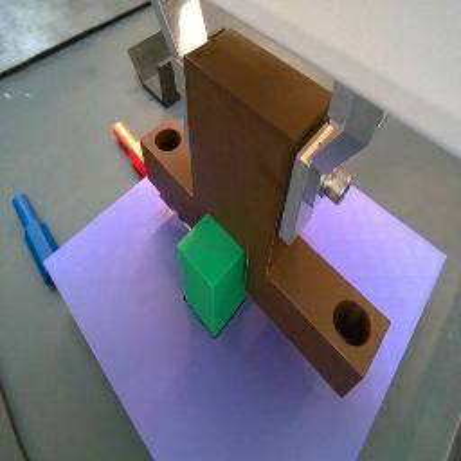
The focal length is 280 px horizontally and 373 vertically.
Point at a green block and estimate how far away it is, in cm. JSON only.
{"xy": [213, 265], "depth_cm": 15.7}
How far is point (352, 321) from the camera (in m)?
0.161
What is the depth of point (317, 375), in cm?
18.3
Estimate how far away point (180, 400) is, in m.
0.176
